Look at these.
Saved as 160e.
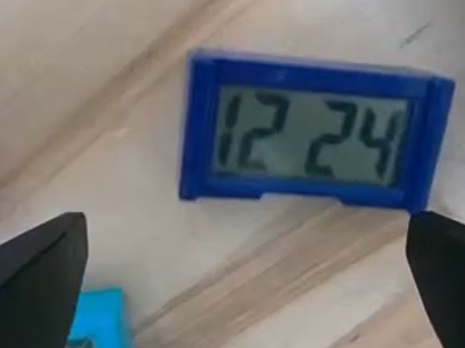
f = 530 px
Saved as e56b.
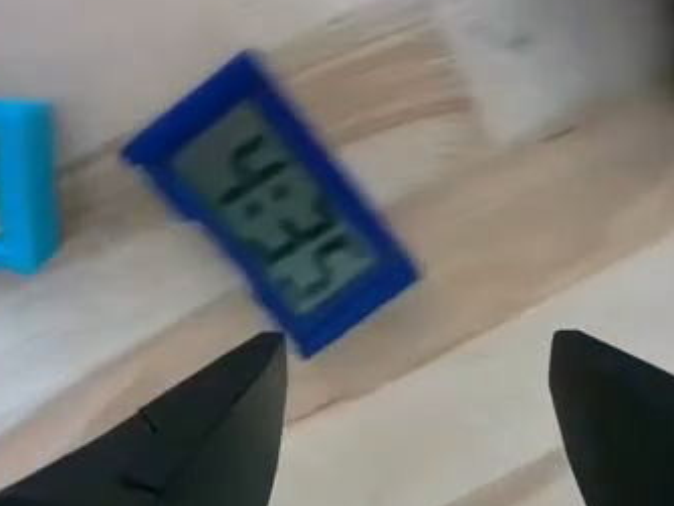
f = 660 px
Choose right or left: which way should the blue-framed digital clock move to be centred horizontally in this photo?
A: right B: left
A
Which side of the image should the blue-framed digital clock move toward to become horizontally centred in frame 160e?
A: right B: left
B
